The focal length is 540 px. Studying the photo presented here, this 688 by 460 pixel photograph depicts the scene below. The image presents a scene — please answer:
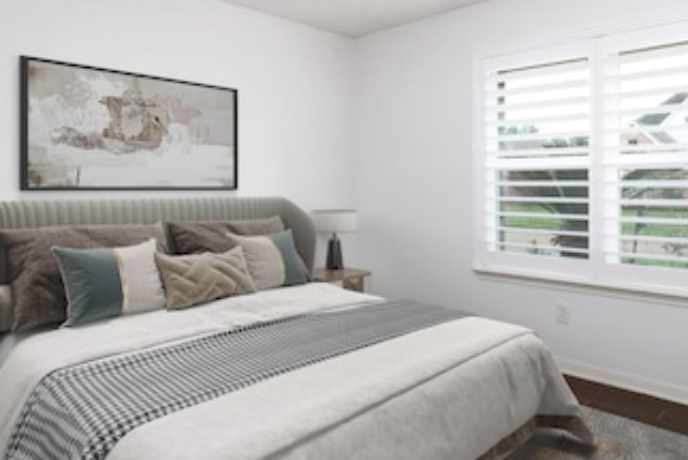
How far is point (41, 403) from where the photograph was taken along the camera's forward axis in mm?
1926

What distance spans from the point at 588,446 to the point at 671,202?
151cm

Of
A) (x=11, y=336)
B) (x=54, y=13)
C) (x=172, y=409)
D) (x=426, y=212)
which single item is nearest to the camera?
(x=172, y=409)

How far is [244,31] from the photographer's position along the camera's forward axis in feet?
13.4

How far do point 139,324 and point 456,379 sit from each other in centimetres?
146

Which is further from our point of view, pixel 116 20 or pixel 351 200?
pixel 351 200

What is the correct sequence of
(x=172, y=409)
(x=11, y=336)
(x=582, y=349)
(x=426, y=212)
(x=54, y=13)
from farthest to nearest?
(x=426, y=212), (x=582, y=349), (x=54, y=13), (x=11, y=336), (x=172, y=409)

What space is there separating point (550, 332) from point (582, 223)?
80 cm

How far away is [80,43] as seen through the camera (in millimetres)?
3214

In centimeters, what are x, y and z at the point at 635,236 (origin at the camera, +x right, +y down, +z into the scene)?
(183, 2, 348)

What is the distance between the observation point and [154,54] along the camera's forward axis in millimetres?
3574

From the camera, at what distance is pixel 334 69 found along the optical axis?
4815 millimetres

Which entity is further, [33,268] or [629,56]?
[629,56]

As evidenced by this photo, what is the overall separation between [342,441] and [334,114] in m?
3.55

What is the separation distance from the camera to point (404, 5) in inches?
160

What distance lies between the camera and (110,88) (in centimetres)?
333

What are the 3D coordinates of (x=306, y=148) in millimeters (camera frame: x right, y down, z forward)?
(-331, -721, 4632)

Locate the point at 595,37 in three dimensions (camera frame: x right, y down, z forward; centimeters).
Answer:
(164, -127, 351)

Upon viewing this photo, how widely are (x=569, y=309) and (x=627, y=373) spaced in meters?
0.50

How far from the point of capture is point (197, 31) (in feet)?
12.5

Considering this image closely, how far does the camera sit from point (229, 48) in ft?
13.2

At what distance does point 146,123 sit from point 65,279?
1.32 meters

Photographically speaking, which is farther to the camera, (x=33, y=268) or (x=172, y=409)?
(x=33, y=268)
